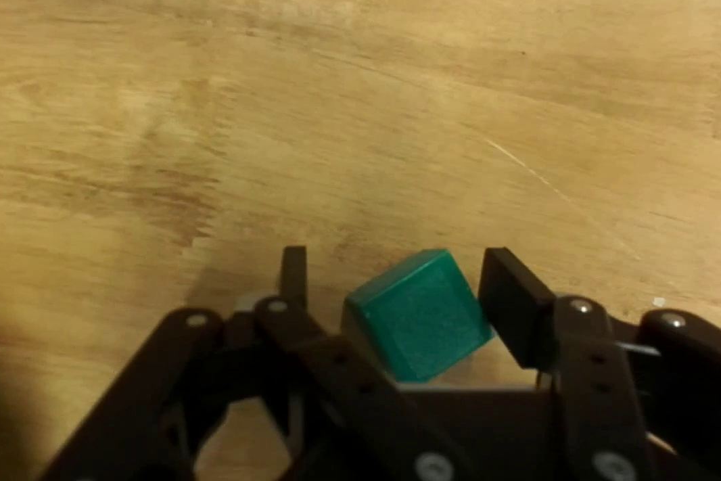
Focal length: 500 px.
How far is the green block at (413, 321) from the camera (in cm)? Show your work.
Physical size ~ 3.7 cm
Endpoints: (371, 347), (470, 288)
Size in pixels = sqrt((470 - 371)**2 + (347 - 288)**2) = 115 px
Distance from the camera = focal length * physical size / size in pixels = 500 * 3.7 / 115 = 16.1 cm
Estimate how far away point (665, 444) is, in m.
0.111
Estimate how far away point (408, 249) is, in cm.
18.8
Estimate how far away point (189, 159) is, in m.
0.183
